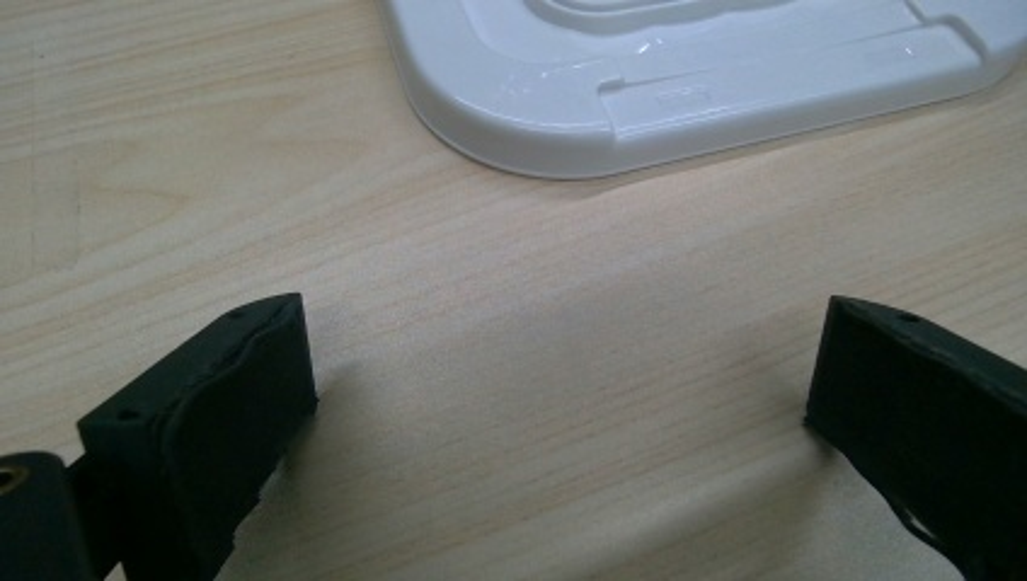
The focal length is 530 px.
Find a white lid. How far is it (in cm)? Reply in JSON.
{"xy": [565, 88], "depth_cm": 11.7}
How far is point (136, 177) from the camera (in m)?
0.12
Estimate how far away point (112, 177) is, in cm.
12.3
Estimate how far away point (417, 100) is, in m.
0.13
